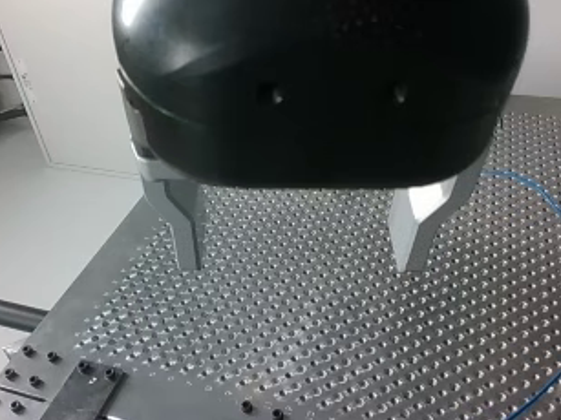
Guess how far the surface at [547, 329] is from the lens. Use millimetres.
Approx. 563 millimetres

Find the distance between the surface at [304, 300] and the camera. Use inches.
Approx. 24 inches

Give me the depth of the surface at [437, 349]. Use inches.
Approx. 22 inches

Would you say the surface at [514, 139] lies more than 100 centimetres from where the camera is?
No

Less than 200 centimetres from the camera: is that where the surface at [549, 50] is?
Yes

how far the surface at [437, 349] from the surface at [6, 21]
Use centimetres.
Approx. 174 centimetres

